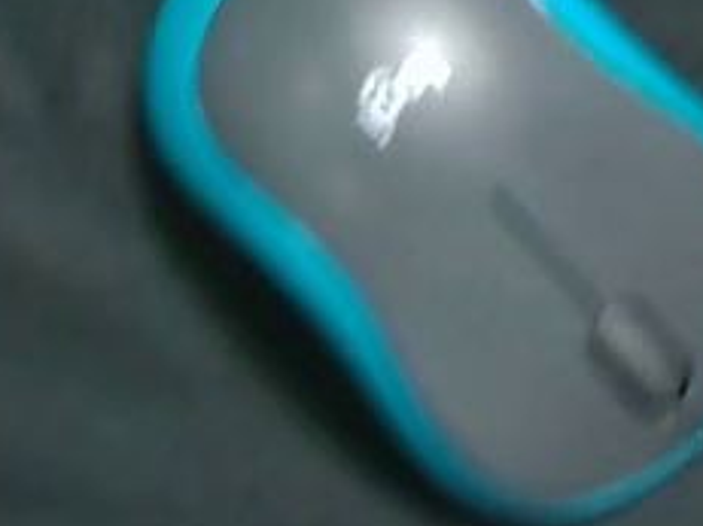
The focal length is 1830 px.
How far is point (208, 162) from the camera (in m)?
0.239
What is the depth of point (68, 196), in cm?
26.5
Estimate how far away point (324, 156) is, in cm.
23.3
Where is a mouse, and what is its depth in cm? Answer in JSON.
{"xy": [531, 241], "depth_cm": 23.5}
